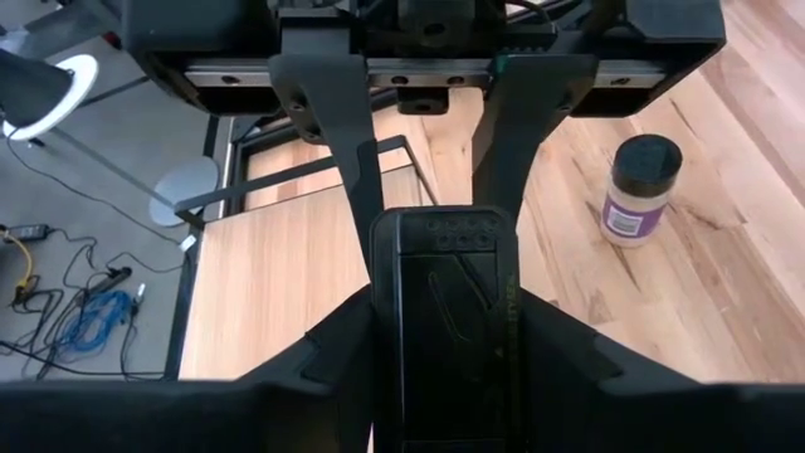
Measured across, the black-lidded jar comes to 4 centimeters.
